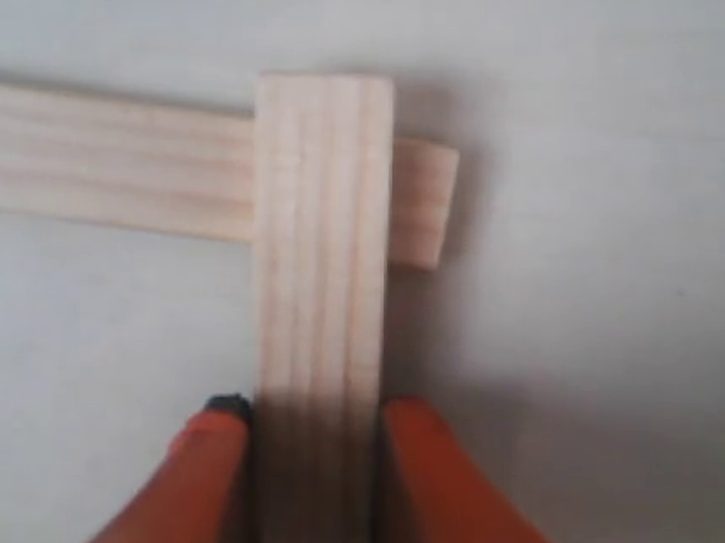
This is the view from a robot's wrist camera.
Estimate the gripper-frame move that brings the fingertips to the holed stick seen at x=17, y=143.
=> left by 4.0 cm; up by 4.4 cm; forward by 0.9 cm
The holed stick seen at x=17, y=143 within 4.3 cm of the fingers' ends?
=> no
